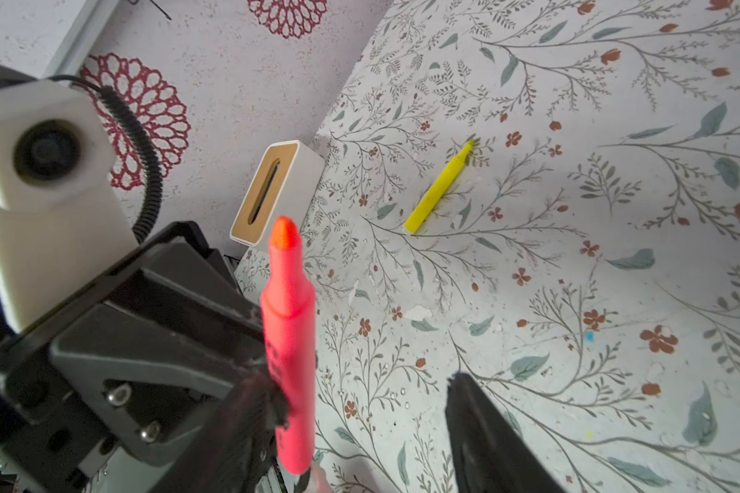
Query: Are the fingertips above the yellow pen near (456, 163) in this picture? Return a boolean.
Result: False.
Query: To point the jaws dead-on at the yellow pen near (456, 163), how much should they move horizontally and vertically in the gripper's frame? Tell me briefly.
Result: Shift 115 millimetres to the right and 50 millimetres down.
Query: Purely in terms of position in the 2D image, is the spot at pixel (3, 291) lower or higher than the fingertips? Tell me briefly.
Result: The spot at pixel (3, 291) is higher in the 2D image.
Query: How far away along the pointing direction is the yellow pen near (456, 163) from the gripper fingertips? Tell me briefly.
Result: 290 millimetres in the pointing direction.
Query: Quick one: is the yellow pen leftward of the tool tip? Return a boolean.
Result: False
